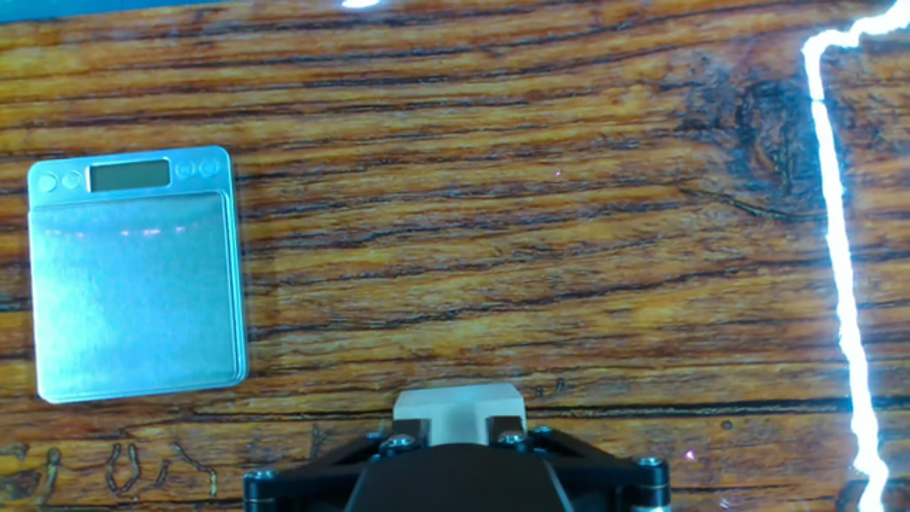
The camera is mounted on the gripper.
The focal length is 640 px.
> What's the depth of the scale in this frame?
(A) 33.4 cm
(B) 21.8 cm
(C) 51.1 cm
(A) 33.4 cm
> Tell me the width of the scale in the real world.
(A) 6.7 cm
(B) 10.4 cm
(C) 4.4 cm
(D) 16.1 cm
(B) 10.4 cm
